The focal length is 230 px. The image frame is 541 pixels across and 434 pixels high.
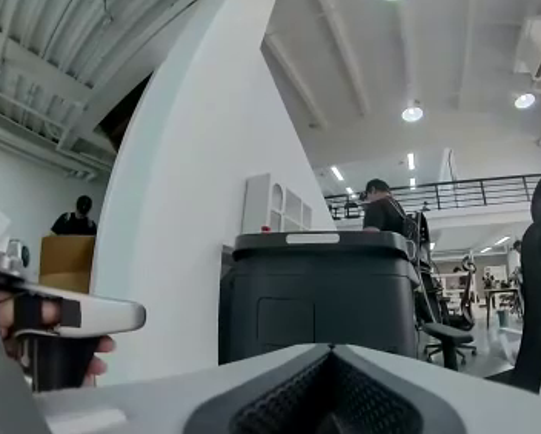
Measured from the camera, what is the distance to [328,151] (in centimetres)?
624.2

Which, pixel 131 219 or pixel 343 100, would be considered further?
pixel 343 100

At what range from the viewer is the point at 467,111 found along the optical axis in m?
4.04

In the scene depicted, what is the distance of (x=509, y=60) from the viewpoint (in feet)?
8.26

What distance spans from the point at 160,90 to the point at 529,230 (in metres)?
0.99

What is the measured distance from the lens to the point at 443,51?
3.20 meters

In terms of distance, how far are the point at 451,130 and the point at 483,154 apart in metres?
1.01

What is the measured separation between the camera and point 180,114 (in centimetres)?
56.4

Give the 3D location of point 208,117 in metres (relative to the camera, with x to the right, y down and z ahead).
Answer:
(-0.180, -0.273, 0.642)

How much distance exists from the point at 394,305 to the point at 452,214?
523.5 centimetres

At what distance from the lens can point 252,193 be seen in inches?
85.49

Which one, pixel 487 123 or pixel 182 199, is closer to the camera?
pixel 182 199

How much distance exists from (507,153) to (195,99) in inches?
256.85

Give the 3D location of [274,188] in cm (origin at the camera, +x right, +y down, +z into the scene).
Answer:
(3.1, -26.6, 219.3)

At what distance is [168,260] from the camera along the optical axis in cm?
50.5

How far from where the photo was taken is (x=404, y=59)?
149.45 inches

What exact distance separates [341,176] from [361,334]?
6338mm

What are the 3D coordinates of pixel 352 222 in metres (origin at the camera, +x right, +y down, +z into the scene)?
(2.055, 0.122, 5.597)

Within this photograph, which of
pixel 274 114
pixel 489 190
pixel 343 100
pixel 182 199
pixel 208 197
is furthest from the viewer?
pixel 343 100

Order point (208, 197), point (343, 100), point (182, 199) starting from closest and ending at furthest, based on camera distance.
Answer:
1. point (182, 199)
2. point (208, 197)
3. point (343, 100)

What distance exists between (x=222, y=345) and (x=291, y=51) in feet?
18.32

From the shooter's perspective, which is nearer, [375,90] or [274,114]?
[274,114]

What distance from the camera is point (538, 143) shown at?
3082mm
